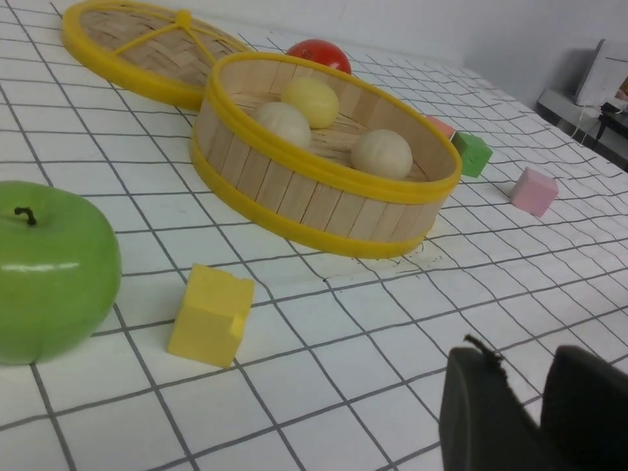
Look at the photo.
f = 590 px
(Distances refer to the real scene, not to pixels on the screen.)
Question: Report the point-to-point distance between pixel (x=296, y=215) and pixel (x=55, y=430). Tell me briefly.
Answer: 8.5 inches

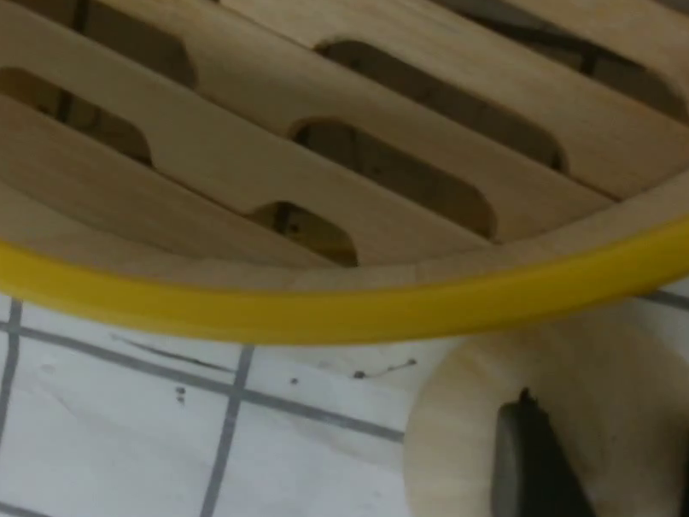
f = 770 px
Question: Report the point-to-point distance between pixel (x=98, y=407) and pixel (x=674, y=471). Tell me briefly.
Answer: 4.7 inches

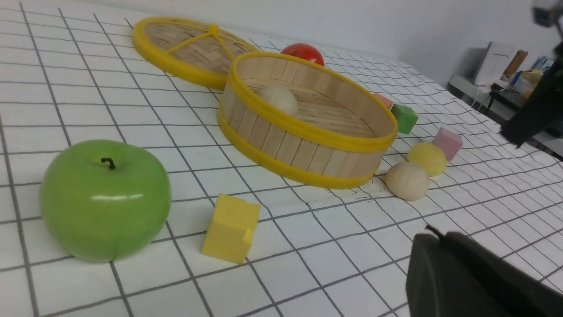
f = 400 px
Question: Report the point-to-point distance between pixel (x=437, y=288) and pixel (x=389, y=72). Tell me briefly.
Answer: 38.4 inches

